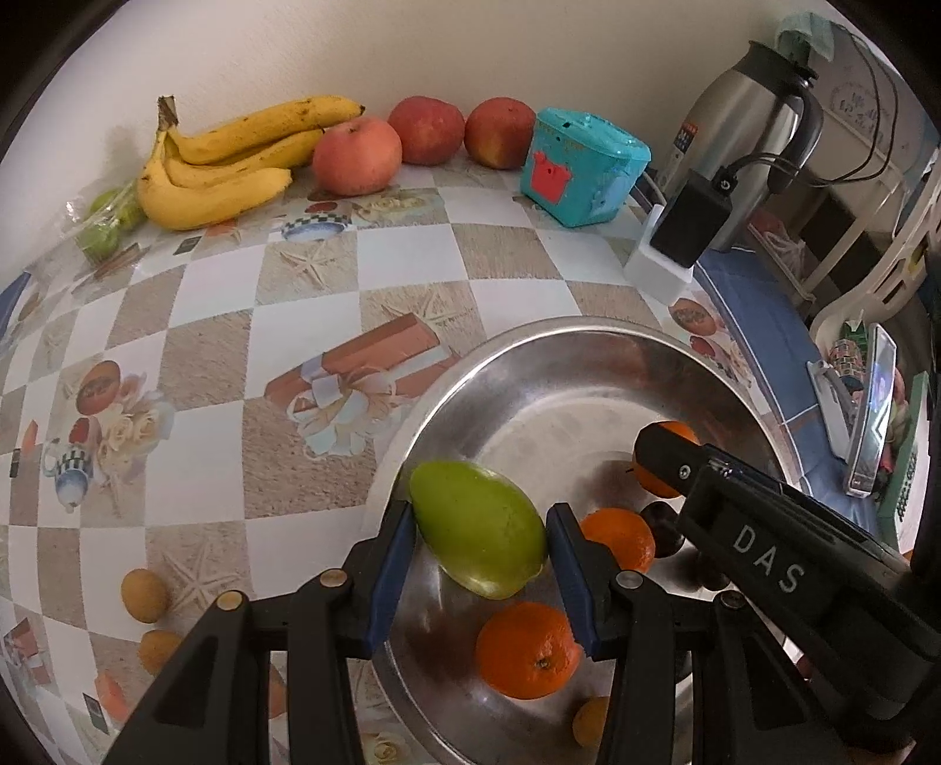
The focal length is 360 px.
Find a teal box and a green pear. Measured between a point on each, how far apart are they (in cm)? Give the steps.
Teal box: pixel (583, 166), depth ~ 20.8 cm
Green pear: pixel (485, 532), depth ~ 10.4 cm
Offset across the image ~ 22.7 cm
Depth offset = 20.8 - 10.4 = 10.4 cm
Total distance = sqrt(offset across the image**2 + depth offset**2) = sqrt(22.7**2 + 10.4**2) = 25.0 cm
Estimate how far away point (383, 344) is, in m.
0.182
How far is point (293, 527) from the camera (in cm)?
13.7
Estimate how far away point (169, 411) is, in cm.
14.4
